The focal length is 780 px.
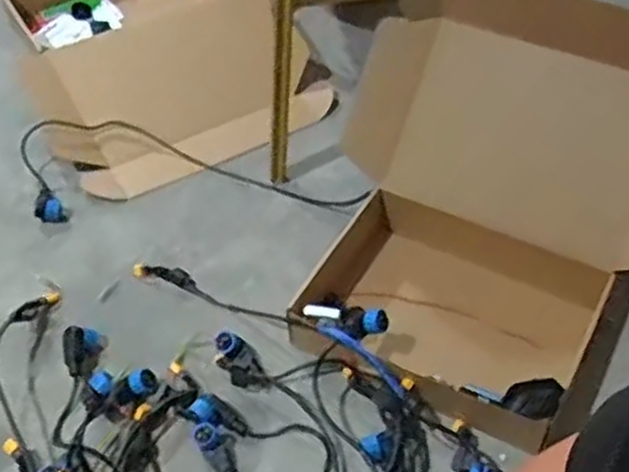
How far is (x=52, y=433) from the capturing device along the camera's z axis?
0.977 metres

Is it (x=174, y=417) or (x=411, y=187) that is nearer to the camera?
(x=174, y=417)

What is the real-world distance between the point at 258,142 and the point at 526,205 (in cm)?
46.3

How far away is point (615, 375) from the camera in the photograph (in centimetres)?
96.5

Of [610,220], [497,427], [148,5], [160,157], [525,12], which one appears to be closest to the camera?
[497,427]

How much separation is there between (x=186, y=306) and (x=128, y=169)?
30.3cm

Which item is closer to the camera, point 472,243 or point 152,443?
point 152,443

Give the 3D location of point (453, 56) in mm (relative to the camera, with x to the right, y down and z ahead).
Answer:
(206, -263, 1152)

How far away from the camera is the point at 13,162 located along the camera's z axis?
4.226ft

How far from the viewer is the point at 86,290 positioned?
1.115 m

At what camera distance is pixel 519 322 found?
1054 mm

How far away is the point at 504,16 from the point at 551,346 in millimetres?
450

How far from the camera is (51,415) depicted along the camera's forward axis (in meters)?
0.999

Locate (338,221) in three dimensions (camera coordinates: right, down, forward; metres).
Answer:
(0.038, -0.021, 1.197)

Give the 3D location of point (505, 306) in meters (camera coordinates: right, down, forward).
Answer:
(0.270, 0.099, 1.075)

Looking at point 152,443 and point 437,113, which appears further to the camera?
point 437,113

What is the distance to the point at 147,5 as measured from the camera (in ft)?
5.310

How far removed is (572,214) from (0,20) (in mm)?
1151

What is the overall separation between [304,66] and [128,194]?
402 millimetres

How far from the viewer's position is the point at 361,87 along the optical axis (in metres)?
1.276

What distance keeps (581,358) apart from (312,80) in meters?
0.735

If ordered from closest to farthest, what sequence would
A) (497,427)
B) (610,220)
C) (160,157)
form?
(497,427)
(610,220)
(160,157)

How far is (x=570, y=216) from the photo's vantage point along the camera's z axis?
1254 millimetres
